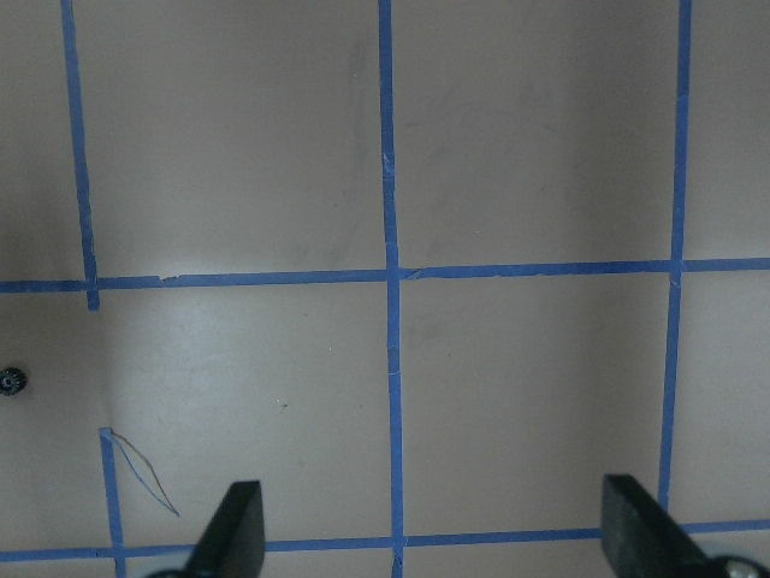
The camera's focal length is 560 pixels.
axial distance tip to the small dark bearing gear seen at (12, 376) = 29.7 cm
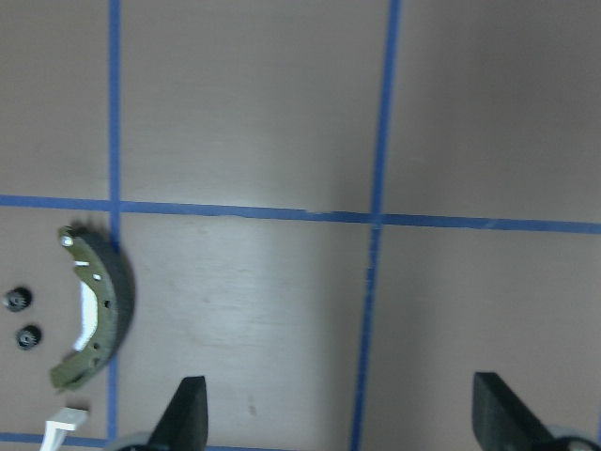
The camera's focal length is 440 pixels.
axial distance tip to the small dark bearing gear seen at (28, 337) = 24.4 cm
